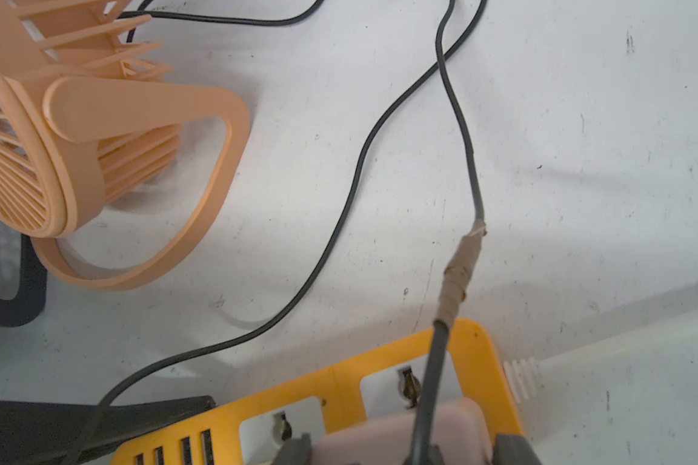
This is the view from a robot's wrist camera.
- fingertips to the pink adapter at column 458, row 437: 0.8 inches
